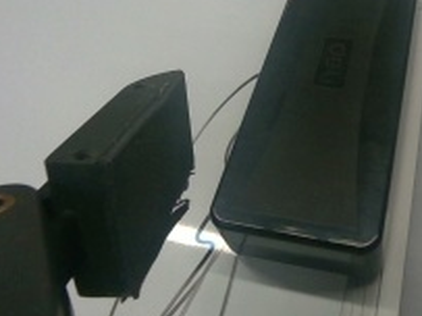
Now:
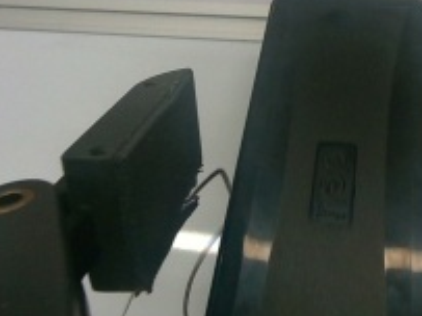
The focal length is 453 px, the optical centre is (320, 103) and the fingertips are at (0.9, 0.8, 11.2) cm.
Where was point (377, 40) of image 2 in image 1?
out of view
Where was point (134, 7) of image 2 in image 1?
out of view
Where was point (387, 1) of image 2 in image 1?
out of view
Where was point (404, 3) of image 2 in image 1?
out of view
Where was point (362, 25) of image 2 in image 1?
out of view
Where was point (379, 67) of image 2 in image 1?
[371, 10]
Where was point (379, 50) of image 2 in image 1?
out of view
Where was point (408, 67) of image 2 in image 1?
[396, 11]
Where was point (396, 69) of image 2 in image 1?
[385, 11]
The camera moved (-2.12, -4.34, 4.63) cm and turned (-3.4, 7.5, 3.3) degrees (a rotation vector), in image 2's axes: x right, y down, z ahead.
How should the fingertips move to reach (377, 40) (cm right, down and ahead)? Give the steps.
Same point in image 1: out of view, so can't triangulate
Depth ≈ 13.1 cm
Right of the camera = (x − centre x) × depth / focal length = (377 − 320) × 13.1 / 453 = 1.6 cm
Down from the camera = (y − centre y) × depth / focal length = (40 − 103) × 13.1 / 453 = -1.8 cm
Offset = (right, down, depth) − fingertips = (1.6, -1.8, 13.1) − (0.9, 0.8, 11.2) = (0.7, -2.6, 1.9) cm
Between the fingers? no
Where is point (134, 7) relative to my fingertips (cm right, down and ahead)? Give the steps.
Same point in image 1: out of view, so can't triangulate
Depth ≈ 17.5 cm
Right of the camera = (x − centre x) × depth / focal length = (134 − 320) × 17.5 / 453 = -7.2 cm
Down from the camera = (y − centre y) × depth / focal length = (7 − 103) × 17.5 / 453 = -3.7 cm
Offset = (right, down, depth) − fingertips = (-7.2, -3.7, 17.5) − (0.9, 0.8, 11.2) = (-8.1, -4.5, 6.3) cm
Between the fingers? no
